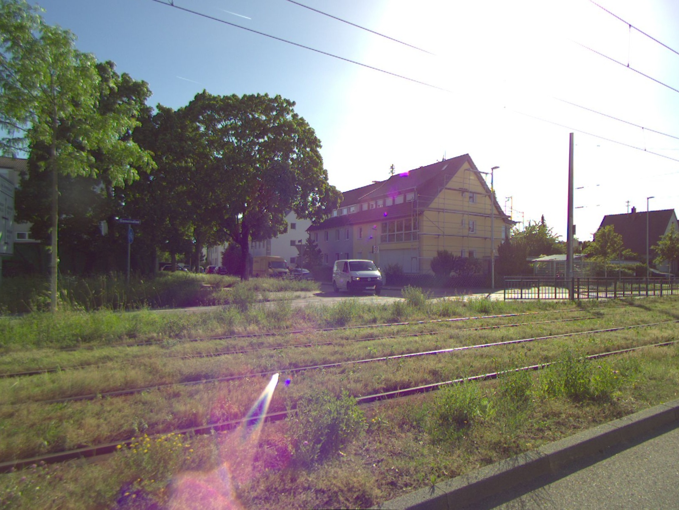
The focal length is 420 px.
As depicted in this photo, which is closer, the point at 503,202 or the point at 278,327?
the point at 278,327

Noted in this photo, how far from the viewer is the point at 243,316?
9.91m

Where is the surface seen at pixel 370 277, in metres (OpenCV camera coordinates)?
(1.72, 1.20, 23.16)

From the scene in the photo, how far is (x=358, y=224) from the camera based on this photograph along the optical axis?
46459 mm

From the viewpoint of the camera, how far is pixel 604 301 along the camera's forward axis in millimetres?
14928

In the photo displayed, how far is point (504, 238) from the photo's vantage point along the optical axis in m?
38.7

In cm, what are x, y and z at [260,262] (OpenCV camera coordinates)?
(-900, 83, 4830)

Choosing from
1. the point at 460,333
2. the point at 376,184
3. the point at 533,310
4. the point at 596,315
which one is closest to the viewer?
the point at 460,333

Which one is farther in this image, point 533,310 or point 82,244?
point 82,244

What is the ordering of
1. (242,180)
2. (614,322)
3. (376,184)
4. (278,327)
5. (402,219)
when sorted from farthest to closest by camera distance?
1. (376,184)
2. (402,219)
3. (242,180)
4. (614,322)
5. (278,327)

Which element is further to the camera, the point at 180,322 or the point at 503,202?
the point at 503,202

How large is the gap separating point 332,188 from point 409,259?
11775 millimetres

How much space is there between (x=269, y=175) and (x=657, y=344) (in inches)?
783

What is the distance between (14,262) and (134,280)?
39.9 feet

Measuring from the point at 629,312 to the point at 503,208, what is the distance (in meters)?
31.3

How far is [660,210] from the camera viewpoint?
186 feet

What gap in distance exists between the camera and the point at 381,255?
42.7m

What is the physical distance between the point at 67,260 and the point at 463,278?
25.2 meters

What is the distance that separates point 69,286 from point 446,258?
76.9 ft

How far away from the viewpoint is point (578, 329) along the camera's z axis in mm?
8786

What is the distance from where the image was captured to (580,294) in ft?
55.8

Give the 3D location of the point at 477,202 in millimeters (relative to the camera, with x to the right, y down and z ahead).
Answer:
(13554, -4885, 40540)

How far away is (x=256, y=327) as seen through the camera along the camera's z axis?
9.18m
